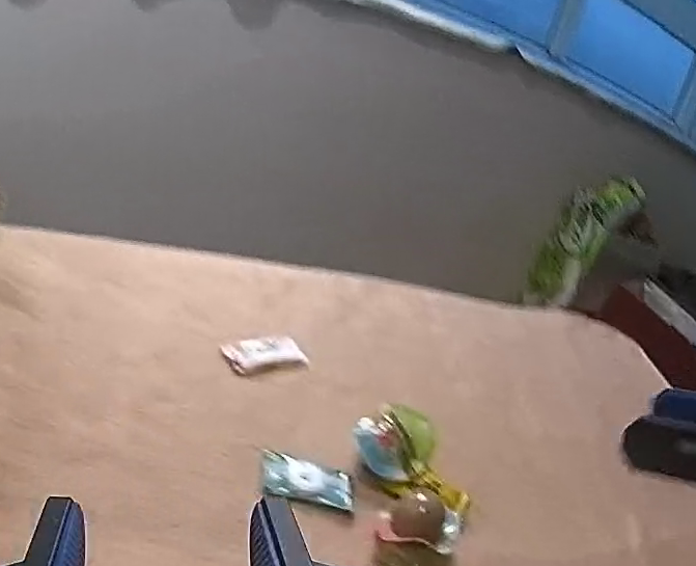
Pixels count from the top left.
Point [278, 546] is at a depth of 9.9 cm.
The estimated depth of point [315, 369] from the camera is 37.6 cm.
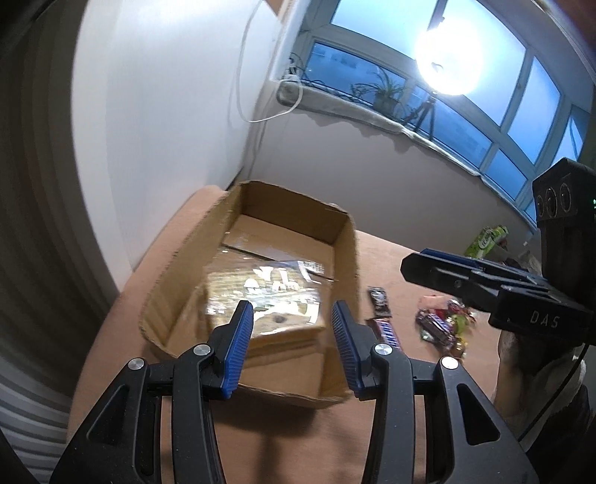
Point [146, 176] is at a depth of 21.6 cm.
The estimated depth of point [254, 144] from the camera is 72.0 cm.
